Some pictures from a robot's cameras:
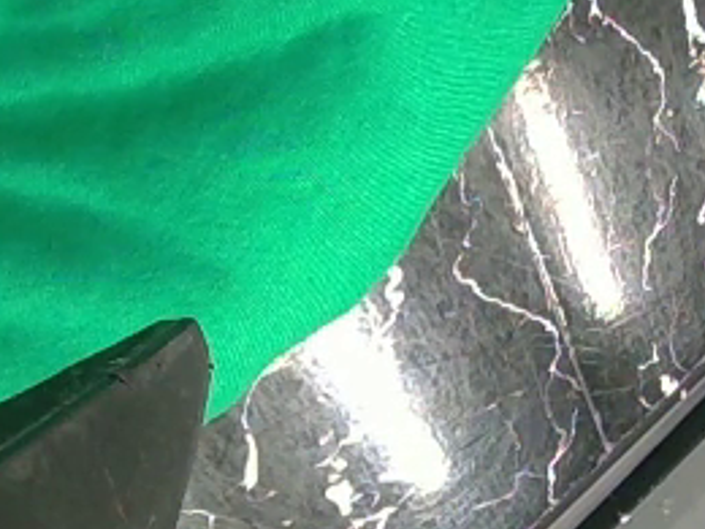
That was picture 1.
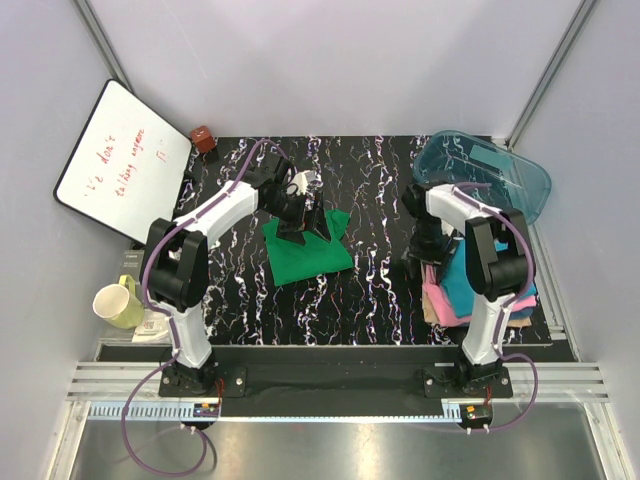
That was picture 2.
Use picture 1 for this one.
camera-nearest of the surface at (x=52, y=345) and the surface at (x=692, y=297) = the surface at (x=52, y=345)
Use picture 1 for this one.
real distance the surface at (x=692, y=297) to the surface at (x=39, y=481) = 0.31 m
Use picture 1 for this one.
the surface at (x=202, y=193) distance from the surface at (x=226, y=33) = 0.03 m
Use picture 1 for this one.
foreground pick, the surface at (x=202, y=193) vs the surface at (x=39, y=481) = the surface at (x=39, y=481)
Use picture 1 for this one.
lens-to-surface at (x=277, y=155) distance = 0.19 m
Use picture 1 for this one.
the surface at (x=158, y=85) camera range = 0.18 m
